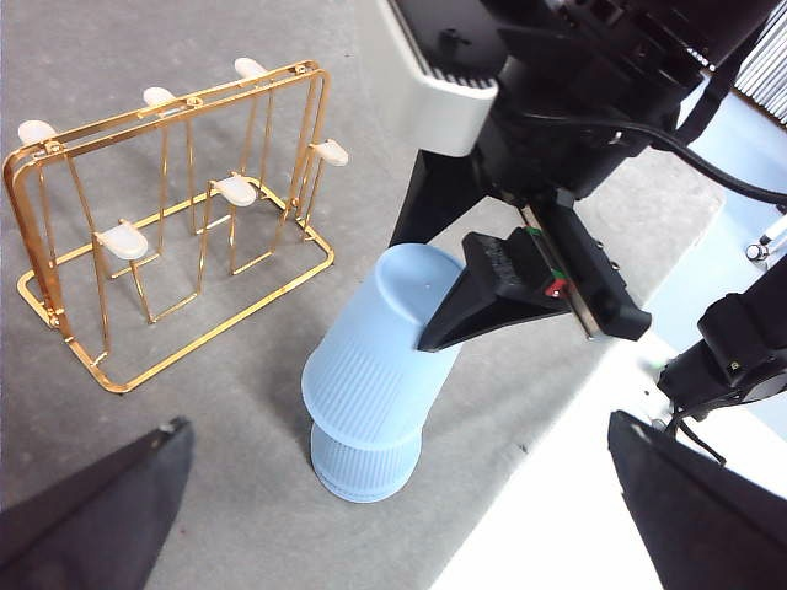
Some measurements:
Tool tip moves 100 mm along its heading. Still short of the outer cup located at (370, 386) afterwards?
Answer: Yes
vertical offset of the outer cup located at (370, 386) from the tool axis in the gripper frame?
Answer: Down 8.5 cm
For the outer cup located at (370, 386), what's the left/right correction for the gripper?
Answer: Left 1.9 cm
